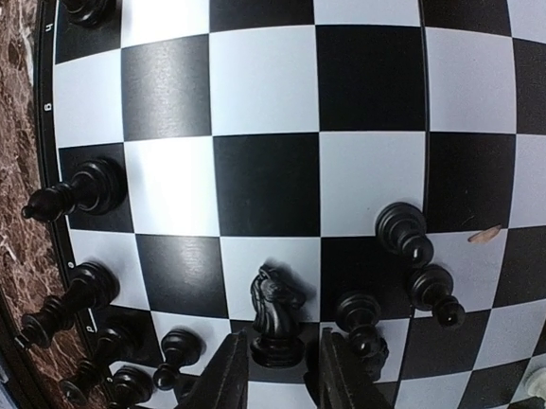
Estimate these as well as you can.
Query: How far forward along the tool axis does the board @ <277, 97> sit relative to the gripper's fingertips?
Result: 3.0 cm
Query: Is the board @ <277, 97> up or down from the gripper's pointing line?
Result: Up
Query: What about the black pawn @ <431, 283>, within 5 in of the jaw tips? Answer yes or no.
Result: Yes
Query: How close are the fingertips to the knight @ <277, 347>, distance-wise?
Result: 0.2 cm
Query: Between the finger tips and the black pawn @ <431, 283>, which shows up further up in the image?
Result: The black pawn @ <431, 283>
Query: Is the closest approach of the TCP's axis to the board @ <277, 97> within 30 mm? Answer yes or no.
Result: No
